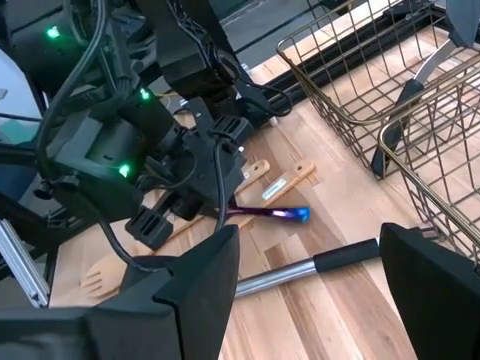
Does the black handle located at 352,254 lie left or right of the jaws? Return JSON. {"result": "right"}
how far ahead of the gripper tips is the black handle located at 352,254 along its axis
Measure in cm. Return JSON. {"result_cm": 17.5}
